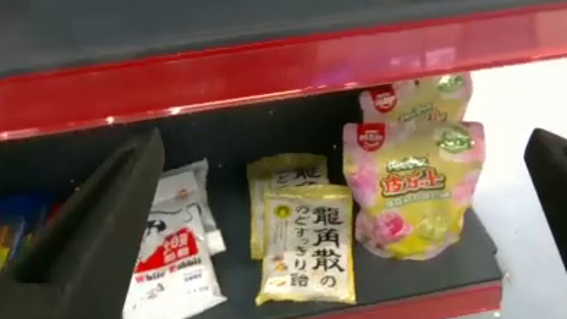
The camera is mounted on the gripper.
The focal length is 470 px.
Q1. Relative position in the image: is the red shelf lip near (55,101) right or left of the pale snack bag near (309,274)?
1: left 2: right
A1. 1: left

Q2. Considering only the vertical axis of the image, is the pale snack bag near (309,274) down or up from the red shelf lip near (55,101)?
1: down 2: up
A2. 1: down

Q3. Judging by depth from the camera, is the pale snack bag near (309,274) closer or farther than the red shelf lip near (55,101)?
1: farther 2: closer
A3. 1: farther

Q4. Does the pale snack bag near (309,274) come in narrower than 0.08 metres?
1: No 2: Yes
A4. 1: No

